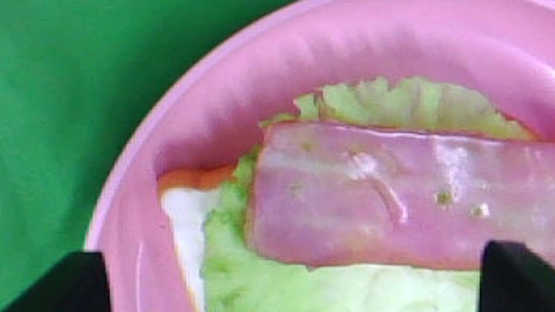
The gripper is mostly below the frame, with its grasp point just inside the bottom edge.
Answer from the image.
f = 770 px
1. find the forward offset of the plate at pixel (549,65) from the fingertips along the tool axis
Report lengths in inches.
approximately 5.5 in
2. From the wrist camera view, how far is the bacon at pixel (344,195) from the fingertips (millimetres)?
approximately 113 mm
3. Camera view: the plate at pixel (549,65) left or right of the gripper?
right
